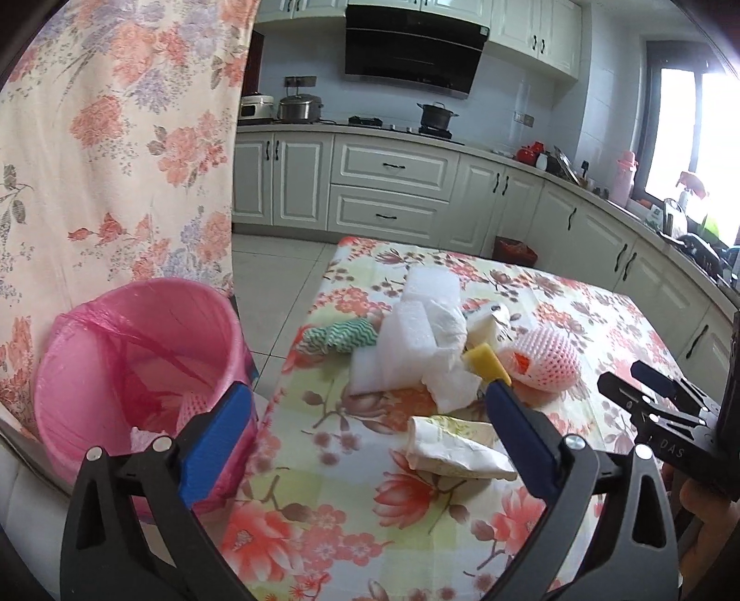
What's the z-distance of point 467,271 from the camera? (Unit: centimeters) roughly 50.6 centimeters
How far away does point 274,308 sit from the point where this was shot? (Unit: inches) roughly 51.0 inches
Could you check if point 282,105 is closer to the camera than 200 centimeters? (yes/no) yes
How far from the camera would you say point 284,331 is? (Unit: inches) roughly 46.8 inches
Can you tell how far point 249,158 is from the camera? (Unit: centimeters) roughly 153.6 centimeters
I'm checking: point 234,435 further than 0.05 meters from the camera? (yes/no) yes
